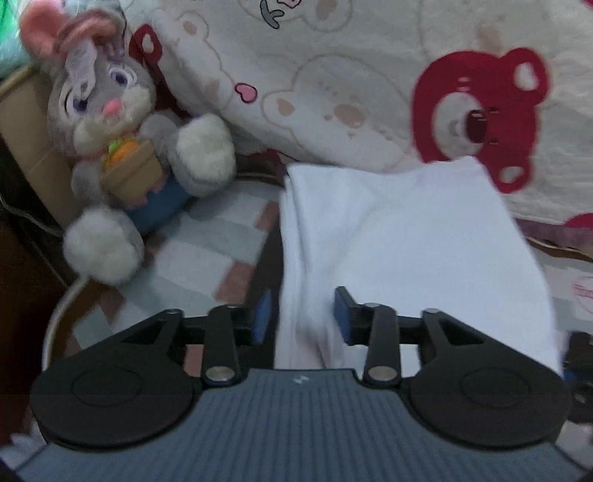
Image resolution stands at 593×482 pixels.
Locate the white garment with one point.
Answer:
(400, 237)

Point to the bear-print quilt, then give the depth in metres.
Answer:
(334, 74), 0.337 metres

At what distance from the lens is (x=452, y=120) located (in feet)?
1.034

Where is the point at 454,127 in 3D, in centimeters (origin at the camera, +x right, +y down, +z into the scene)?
(21.6, -14.5, 32.1)

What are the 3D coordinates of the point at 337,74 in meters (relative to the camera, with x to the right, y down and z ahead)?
(0.053, -0.218, 0.335)

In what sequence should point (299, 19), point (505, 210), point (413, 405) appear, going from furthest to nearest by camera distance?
point (299, 19), point (505, 210), point (413, 405)

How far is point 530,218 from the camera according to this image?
34.9 centimetres

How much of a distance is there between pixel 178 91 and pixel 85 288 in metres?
0.343

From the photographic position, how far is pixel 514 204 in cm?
35.0

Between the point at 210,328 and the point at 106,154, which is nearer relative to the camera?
the point at 210,328

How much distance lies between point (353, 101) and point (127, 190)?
1.079 ft

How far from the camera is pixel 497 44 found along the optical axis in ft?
0.691

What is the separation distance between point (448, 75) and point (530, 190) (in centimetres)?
22.9

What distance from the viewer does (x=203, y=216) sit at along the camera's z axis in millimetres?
443

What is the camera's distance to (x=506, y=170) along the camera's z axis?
1.064 feet

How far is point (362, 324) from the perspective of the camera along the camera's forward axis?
0.326 feet

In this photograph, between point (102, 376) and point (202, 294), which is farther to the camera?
point (202, 294)

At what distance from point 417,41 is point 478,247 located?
25.7 cm

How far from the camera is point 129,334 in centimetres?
7.0
